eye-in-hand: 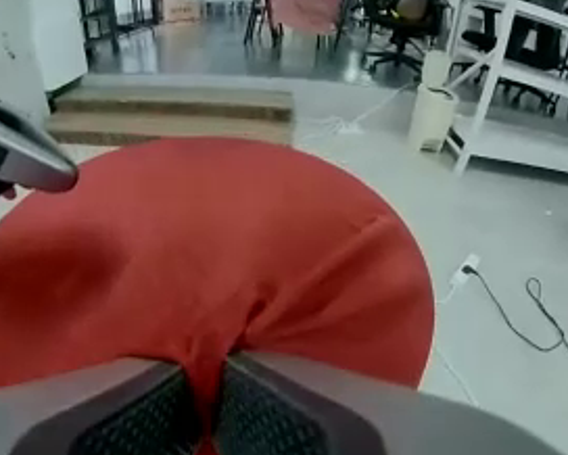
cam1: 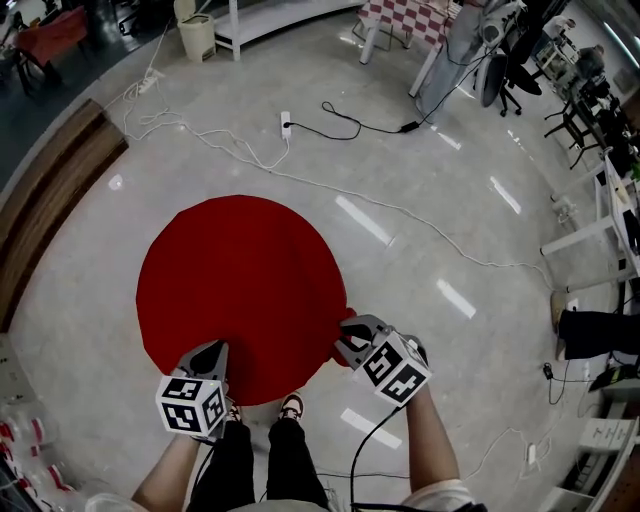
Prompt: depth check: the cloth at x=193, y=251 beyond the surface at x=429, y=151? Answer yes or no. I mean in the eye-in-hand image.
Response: No

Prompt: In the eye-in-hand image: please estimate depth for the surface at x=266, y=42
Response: Roughly 10.0 feet

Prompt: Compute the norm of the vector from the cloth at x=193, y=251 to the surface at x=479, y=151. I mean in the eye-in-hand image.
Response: Roughly 6.5 feet

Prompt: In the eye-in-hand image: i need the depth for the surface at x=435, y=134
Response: Roughly 6.3 feet

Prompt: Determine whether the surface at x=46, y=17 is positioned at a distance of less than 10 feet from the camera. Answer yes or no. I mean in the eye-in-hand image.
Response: Yes

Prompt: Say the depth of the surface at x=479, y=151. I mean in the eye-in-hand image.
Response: Roughly 5.8 feet

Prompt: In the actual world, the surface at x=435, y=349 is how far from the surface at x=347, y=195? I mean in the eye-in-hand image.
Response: Roughly 2.7 feet

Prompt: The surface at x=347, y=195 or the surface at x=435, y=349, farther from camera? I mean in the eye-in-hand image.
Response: The surface at x=435, y=349

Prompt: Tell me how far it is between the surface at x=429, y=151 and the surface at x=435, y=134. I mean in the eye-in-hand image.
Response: Roughly 0.4 feet

